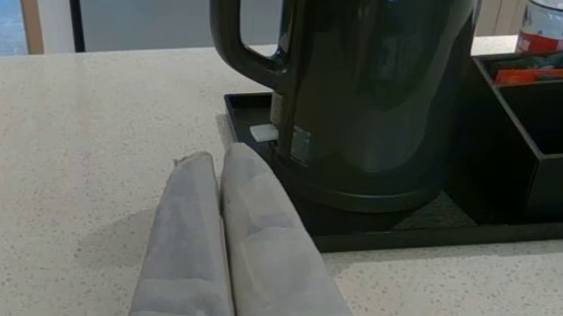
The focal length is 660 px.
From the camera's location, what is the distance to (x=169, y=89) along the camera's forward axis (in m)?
0.712

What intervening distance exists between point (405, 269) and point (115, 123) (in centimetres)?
31.6

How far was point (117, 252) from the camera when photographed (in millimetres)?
463

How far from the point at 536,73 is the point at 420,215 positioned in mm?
150

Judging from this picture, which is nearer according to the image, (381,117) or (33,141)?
(381,117)

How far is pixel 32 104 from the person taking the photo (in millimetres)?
666

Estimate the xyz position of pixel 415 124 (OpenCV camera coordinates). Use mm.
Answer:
(93, -23, 503)

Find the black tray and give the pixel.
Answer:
(520, 233)

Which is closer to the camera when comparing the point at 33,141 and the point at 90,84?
the point at 33,141

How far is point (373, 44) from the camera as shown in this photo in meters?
0.470

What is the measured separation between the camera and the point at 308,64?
491 mm

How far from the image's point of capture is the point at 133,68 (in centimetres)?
75.9

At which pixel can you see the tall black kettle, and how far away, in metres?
(380, 20), 0.461 metres

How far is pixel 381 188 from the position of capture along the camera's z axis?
522mm

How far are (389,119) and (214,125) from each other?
8.10 inches

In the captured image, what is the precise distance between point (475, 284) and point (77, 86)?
0.457 metres

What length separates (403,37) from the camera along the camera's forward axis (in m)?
0.468

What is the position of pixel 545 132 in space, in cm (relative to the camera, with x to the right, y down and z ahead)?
(20.8, -1.9, 58.2)

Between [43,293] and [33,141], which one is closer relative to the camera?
[43,293]
